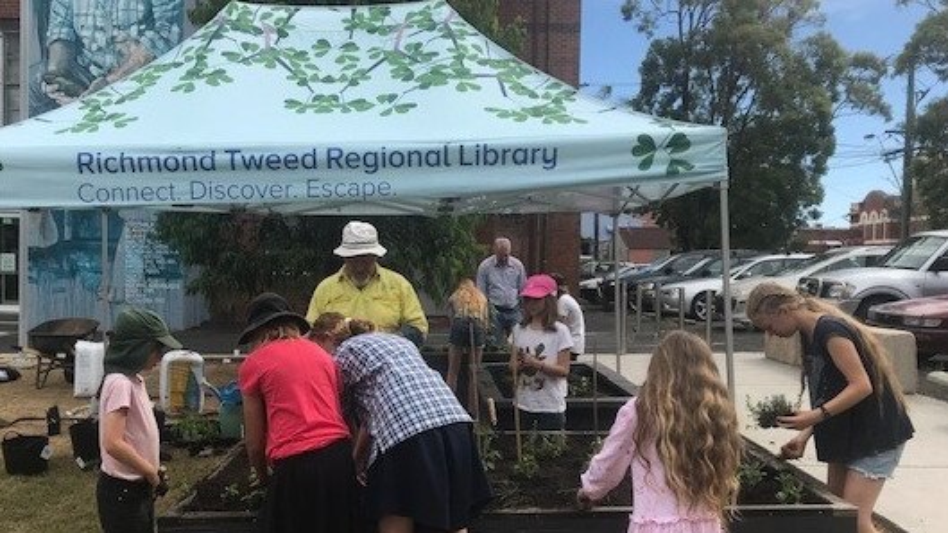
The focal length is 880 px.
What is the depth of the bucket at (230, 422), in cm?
737.1
